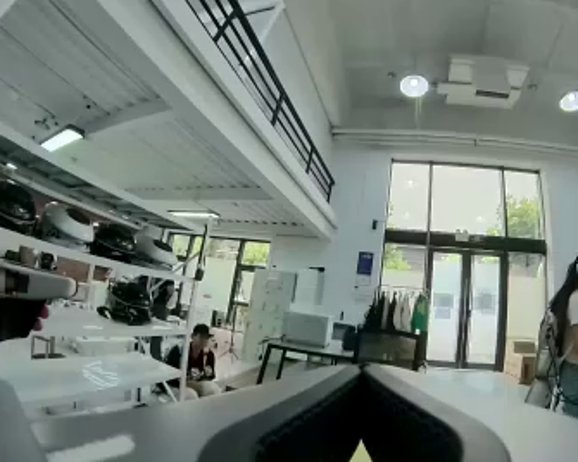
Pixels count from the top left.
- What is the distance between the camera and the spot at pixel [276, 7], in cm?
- 319.3 cm.
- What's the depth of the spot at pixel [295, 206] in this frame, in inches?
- 147.2 in.
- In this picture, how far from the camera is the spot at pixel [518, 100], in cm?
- 387.7 cm.
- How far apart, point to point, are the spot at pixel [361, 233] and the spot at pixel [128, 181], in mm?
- 4485 mm.
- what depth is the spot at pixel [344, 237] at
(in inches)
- 208.2 in.
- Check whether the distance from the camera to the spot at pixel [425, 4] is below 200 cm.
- No.
